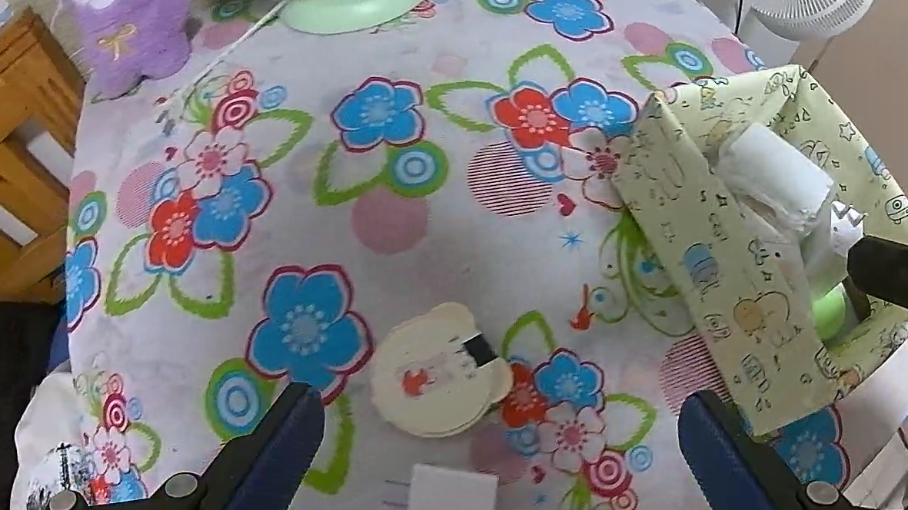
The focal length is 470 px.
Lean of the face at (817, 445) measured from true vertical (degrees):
90°
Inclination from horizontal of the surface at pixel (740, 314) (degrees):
90°
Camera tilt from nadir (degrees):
25°
